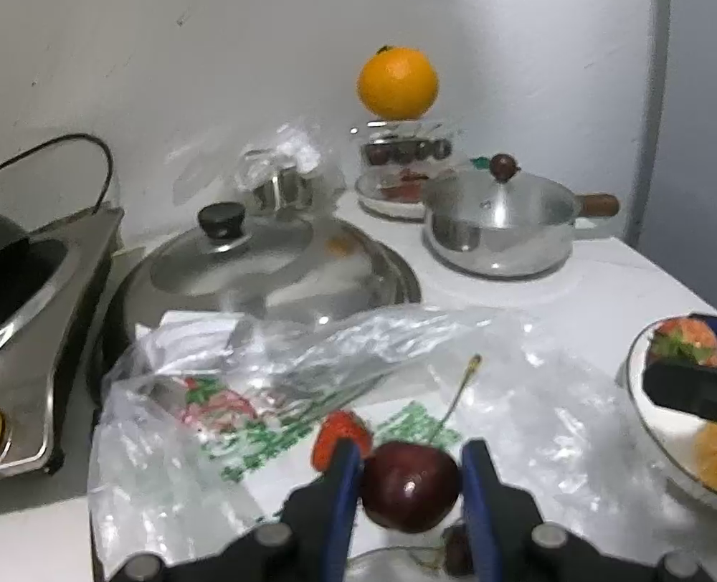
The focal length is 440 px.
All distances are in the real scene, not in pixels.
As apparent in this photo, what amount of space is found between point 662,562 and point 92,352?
1.465ft

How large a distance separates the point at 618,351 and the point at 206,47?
0.60 metres

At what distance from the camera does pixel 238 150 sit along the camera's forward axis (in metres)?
0.59

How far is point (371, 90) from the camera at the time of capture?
466 mm

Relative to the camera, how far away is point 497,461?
0.24 meters

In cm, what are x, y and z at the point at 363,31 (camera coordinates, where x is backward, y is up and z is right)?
(-55.0, 37.0, -0.4)

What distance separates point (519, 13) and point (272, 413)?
683 millimetres

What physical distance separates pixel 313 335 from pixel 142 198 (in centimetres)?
45.7

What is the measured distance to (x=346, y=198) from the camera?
63.4cm

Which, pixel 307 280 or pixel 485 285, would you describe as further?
pixel 485 285

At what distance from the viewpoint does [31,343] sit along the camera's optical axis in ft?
0.88

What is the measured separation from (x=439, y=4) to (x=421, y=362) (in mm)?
548

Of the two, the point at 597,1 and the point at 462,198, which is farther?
the point at 597,1

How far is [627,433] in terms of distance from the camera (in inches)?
7.93

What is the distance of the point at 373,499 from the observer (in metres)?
0.10

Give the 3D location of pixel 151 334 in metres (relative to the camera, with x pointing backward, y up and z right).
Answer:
(-0.242, -0.023, -0.124)

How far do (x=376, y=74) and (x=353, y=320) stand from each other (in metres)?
0.32

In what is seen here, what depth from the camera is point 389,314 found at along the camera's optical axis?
0.27 meters

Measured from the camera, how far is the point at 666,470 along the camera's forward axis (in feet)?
0.62

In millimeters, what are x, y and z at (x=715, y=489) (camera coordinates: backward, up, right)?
(-174, -111, 206)

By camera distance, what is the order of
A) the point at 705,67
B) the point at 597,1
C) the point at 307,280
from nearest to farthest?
the point at 307,280
the point at 705,67
the point at 597,1

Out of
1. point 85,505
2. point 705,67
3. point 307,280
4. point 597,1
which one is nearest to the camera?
point 85,505

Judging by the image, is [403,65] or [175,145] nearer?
[403,65]
